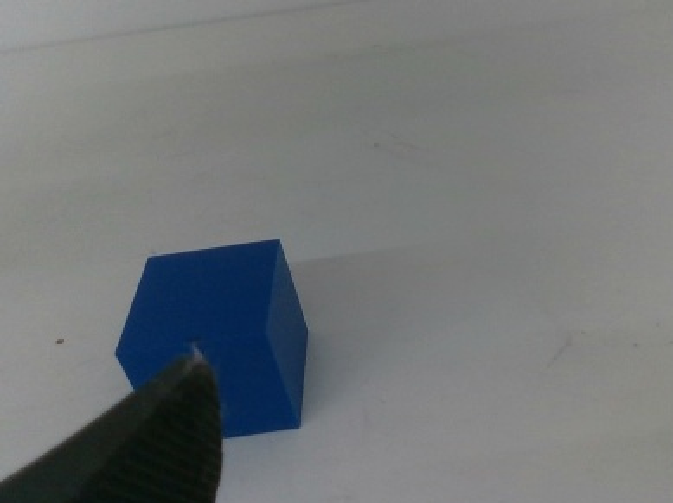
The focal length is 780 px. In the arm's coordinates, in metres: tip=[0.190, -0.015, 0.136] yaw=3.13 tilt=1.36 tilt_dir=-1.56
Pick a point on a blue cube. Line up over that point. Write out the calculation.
Blue cube: at (211, 332)
Spot straight below the gripper: below the image
Offset right in the image ≈ -0.081 m
Offset up in the image ≈ 0.106 m
Image right, in the arm's axes = (cos(yaw), sin(yaw)) = (cos(3.13), sin(3.13)) = (-1.000, 0.012)
Image up, in the arm's axes = (-sin(yaw), cos(yaw)) = (-0.012, -1.000)
Move = offset right * image right + offset up * image up = -0.081 * (-1.000, 0.012) + 0.106 * (-0.012, -1.000) = (0.080, -0.107) m
Goal = tip + move = (0.190, -0.015) + (0.080, -0.107) = (0.270, -0.122) m
Distance to move = sqrt(0.080^2 + (-0.107)^2) = 0.134 m
Already lined up (within 0.02 m)? 0.134 >= 0.02, so no
